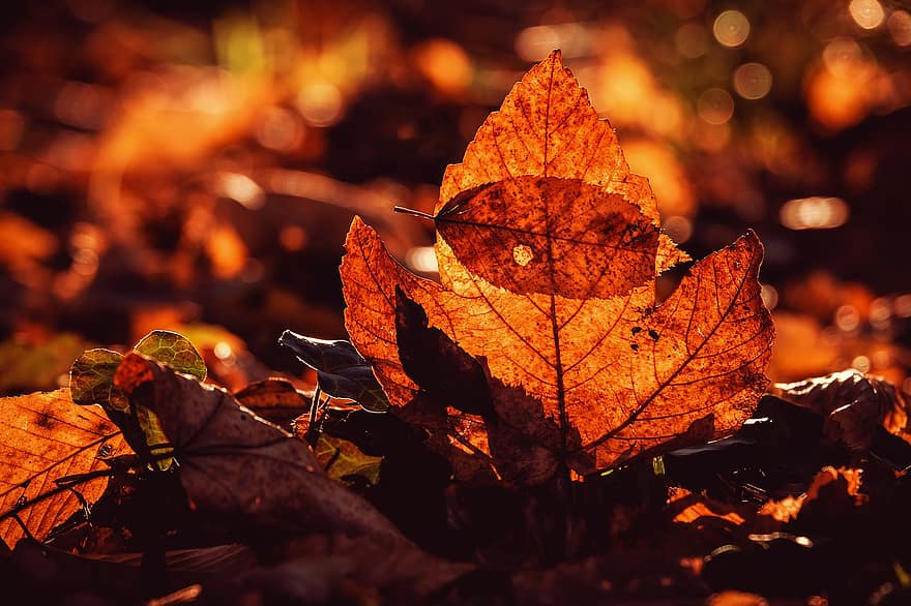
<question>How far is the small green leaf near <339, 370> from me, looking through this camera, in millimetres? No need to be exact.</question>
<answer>358</answer>
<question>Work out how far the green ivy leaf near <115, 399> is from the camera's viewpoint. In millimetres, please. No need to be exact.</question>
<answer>349</answer>
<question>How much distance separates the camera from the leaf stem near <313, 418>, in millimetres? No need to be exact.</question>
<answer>360</answer>
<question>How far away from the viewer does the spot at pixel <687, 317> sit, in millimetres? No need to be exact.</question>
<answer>336</answer>
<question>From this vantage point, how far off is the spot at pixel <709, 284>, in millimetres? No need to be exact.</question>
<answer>333</answer>
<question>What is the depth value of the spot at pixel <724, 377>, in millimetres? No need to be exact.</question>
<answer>337</answer>
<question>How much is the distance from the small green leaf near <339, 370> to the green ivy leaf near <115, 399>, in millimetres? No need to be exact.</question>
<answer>52</answer>
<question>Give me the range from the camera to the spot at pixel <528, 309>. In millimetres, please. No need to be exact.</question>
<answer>338</answer>
